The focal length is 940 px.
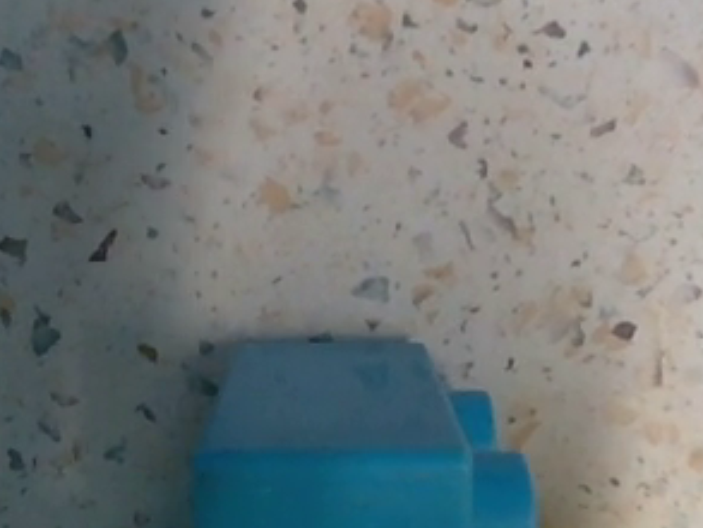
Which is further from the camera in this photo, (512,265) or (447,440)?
(512,265)

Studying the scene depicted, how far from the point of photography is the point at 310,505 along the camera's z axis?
0.215ft

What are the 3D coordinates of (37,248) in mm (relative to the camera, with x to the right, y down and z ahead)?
(-34, -2, 100)

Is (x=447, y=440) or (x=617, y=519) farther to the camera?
(x=617, y=519)

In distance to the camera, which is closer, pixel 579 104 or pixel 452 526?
pixel 452 526

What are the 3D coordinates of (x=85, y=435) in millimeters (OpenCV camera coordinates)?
(-29, 19, 102)

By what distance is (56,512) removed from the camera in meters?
0.10

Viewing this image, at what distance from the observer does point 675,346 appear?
0.09 m

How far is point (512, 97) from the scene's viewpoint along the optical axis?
0.09 metres

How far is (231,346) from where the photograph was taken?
99mm

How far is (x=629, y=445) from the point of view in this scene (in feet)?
0.32

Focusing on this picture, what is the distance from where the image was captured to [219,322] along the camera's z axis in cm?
9.9

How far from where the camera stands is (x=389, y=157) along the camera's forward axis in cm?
9.4

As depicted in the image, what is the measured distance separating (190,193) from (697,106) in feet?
0.17

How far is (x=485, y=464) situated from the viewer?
0.07 metres

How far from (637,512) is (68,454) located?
0.06 meters

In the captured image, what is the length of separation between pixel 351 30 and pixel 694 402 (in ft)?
0.17

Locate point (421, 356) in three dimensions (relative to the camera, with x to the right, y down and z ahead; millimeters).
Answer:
(7, 9, 92)

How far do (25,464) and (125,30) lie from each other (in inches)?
1.92

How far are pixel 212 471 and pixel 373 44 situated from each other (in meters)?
0.05

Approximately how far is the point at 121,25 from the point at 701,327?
0.07 metres
